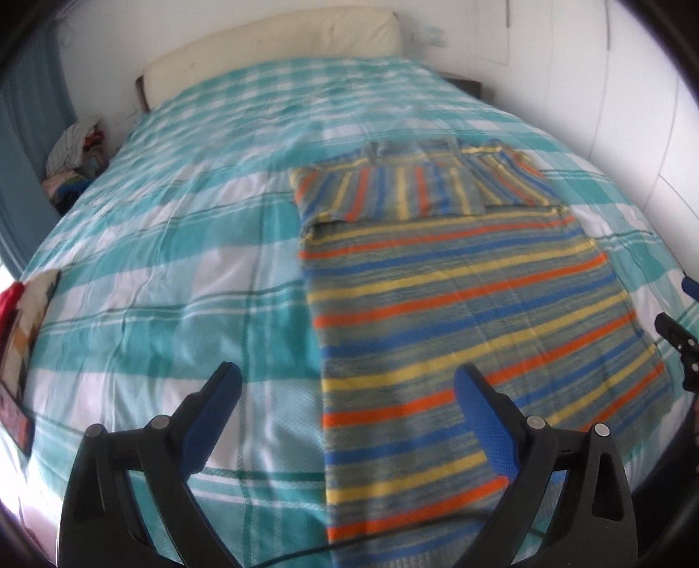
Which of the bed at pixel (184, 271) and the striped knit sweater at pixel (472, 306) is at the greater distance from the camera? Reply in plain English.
The bed is further away.
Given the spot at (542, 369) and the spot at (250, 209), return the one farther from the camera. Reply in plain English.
Farther: the spot at (250, 209)
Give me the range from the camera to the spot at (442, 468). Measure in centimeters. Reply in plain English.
That's 13.7 cm.
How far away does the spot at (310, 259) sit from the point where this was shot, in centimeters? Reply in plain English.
Its depth is about 26.0 cm.
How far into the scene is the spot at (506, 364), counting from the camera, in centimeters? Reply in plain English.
17.2 cm from the camera.
